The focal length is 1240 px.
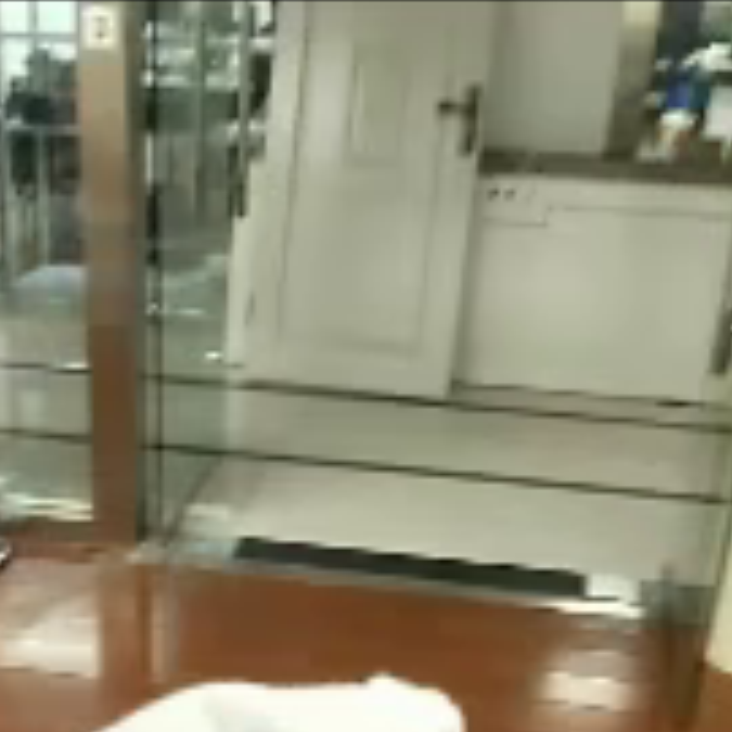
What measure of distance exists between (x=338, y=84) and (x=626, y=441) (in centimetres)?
91.8

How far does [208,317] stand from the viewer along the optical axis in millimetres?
2539

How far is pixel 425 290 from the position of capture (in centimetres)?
250.5

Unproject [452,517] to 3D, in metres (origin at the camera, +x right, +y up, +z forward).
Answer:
(0.187, -0.326, 2.671)

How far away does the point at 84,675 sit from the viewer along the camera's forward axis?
218.1 centimetres

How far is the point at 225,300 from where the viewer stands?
2.541 m

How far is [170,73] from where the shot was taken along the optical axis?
235.3 cm

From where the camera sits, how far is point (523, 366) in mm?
2571

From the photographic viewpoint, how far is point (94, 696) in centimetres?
211.8

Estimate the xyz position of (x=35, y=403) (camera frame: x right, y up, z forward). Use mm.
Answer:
(-679, -77, 2541)

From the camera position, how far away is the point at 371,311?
2.529 meters

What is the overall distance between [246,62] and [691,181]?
2.784 ft

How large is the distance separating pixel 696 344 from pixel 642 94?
0.497 m

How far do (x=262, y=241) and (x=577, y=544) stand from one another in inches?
36.58

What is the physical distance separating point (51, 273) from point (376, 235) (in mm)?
637

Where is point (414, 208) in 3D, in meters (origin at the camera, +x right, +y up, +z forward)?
(0.092, 0.299, 2.454)

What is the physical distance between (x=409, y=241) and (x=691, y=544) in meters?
0.887

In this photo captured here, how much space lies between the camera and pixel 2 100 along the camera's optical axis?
2335mm
